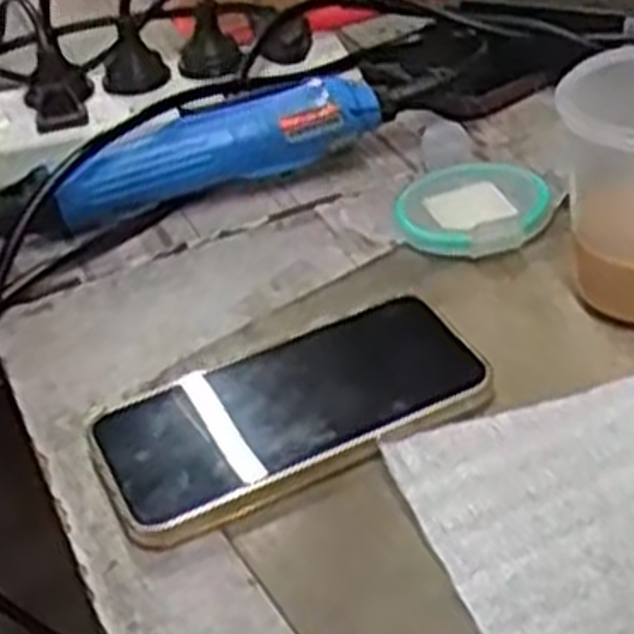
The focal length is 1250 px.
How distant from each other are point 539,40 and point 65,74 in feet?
0.787

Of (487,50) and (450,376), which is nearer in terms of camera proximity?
(450,376)

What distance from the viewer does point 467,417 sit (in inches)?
18.27

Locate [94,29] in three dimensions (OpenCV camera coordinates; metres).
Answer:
(-0.125, -0.162, 0.707)

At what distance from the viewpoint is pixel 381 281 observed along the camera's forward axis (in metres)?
0.546

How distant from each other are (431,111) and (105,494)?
0.274 metres

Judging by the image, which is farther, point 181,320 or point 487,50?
point 487,50

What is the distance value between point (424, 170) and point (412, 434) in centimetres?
19.2

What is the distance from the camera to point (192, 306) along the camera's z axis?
55.4cm

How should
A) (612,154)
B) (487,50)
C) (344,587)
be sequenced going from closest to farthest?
(344,587)
(612,154)
(487,50)

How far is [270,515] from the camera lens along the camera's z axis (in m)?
0.453

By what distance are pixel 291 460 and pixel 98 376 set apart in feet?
0.335

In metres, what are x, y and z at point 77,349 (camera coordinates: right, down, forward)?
(-0.100, 0.013, 0.536)

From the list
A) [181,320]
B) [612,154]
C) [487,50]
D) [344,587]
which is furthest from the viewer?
[487,50]

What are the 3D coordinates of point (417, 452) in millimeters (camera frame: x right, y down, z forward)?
(36, 48, 449)

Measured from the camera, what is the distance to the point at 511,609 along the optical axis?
402mm

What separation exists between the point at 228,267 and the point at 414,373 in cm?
13.5

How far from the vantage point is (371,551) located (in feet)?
1.406

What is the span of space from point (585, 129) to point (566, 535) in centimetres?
15.0

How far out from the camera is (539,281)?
21.01 inches

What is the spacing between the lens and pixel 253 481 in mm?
460

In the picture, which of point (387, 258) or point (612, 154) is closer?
point (612, 154)

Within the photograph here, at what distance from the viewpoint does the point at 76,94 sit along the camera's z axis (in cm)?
62.6
